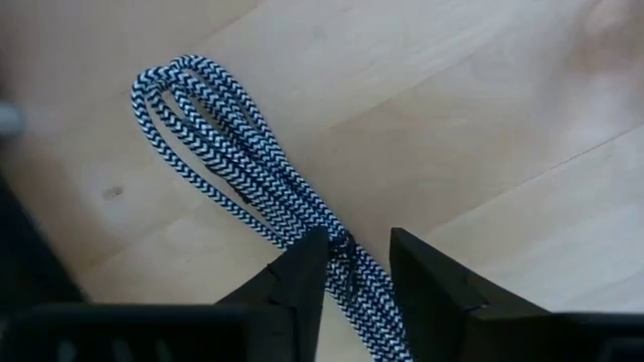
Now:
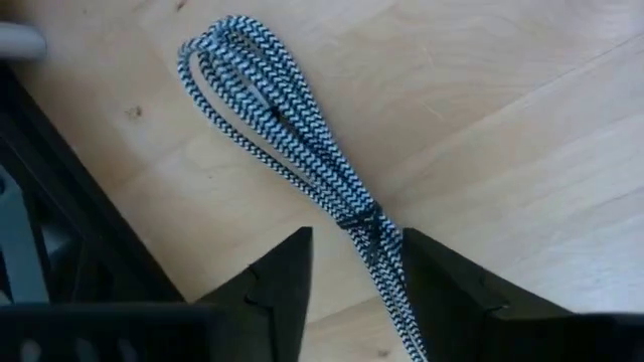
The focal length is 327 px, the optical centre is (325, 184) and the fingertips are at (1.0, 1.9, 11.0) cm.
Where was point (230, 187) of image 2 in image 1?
[211, 271]
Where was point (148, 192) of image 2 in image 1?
[122, 275]
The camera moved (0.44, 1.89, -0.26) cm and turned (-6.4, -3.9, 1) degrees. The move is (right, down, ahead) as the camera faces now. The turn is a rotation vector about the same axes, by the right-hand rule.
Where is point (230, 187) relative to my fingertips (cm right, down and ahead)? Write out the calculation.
Same point in image 1: (211, 271)
Lens distortion: small
With the camera's turn undone = (211, 271) rotated by (6.4, 3.9, -1) degrees = (239, 233)
Shift in y = 233 − 187 = 46 px
Pixels from centre = 233 − 184 = 49 px
Depth = (focal length × move down − pixels from centre × move ahead) ÷ shift = (327 × 1.89 − 49 × (-0.26)) ÷ 46 = (618.03 − (-12.74)) ÷ 46 = 630.77 ÷ 46 = 13.7 cm
Right of the camera = (x − centre x) × depth ÷ focal length = (230 − 325) × 13.7 ÷ 327 = -4.0 cm
Down from the camera = (y − centre y) × depth ÷ focal length = (187 − 184) × 13.7 ÷ 327 = 0.1 cm
Offset = (right, down, depth) − fingertips = (-4.0, 0.1, 13.7) − (1.0, 1.9, 11.0) = (-5.0, -1.8, 2.7) cm
Between the fingers? no
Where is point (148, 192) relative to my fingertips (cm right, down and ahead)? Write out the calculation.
Same point in image 1: (122, 275)
Lens distortion: small
With the camera's turn undone = (122, 275) rotated by (6.4, 3.9, -1) degrees = (157, 237)
Shift in y = 237 − 192 = 45 px
Pixels from centre = 237 − 184 = 53 px
Depth = (focal length × move down − pixels from centre × move ahead) ÷ shift = (327 × 1.89 − 53 × (-0.26)) ÷ 45 = (618.03 − (-13.78)) ÷ 45 = 631.81 ÷ 45 = 14.0 cm
Right of the camera = (x − centre x) × depth ÷ focal length = (148 − 325) × 14.0 ÷ 327 = -7.6 cm
Down from the camera = (y − centre y) × depth ÷ focal length = (192 − 184) × 14.0 ÷ 327 = 0.3 cm
Offset = (right, down, depth) − fingertips = (-7.6, 0.3, 14.0) − (1.0, 1.9, 11.0) = (-8.6, -1.6, 3.0) cm
Between the fingers? no
